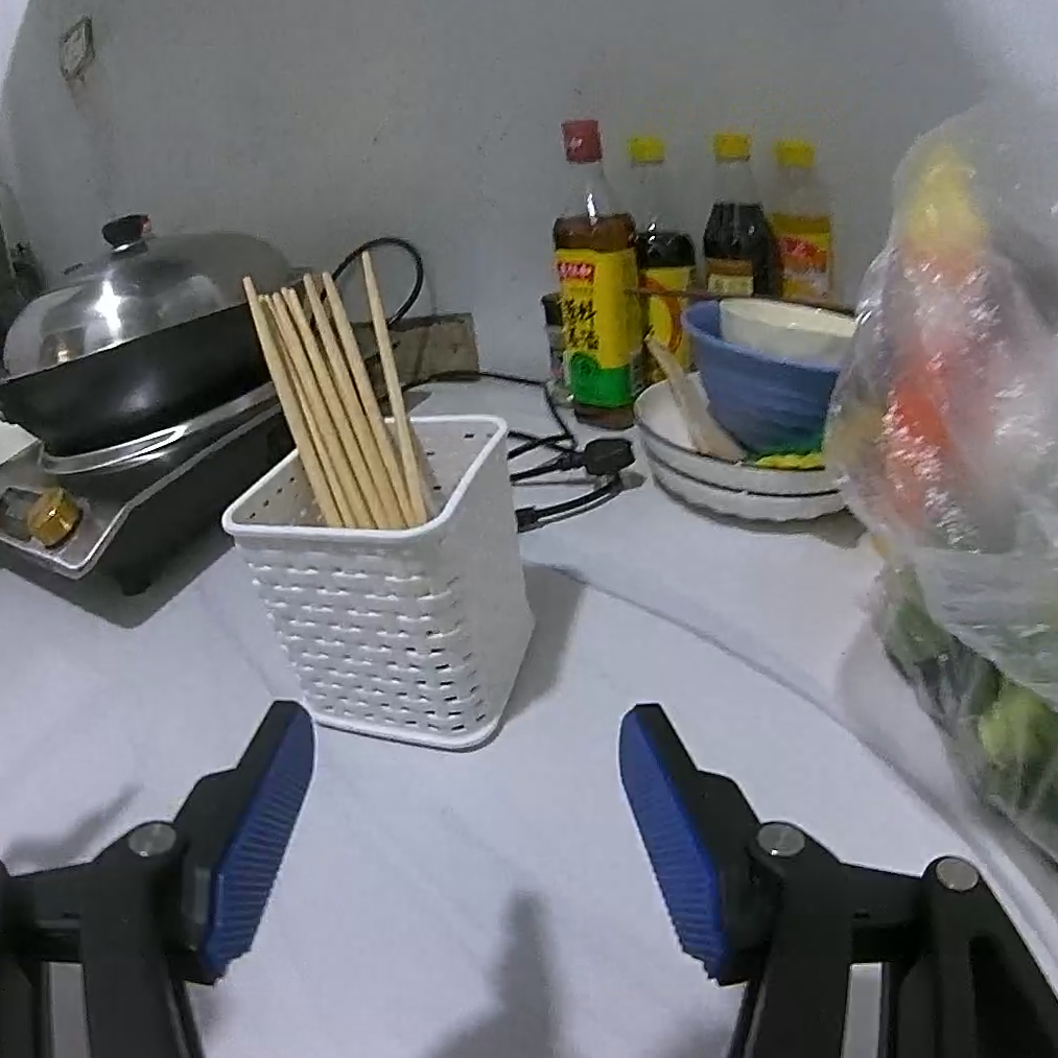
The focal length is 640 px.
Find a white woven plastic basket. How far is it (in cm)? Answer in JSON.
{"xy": [402, 634], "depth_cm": 24.2}
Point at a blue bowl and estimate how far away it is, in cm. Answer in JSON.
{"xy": [774, 402], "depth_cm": 33.8}
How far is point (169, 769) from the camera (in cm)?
28.8
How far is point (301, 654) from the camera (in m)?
0.27
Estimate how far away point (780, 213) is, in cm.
43.4
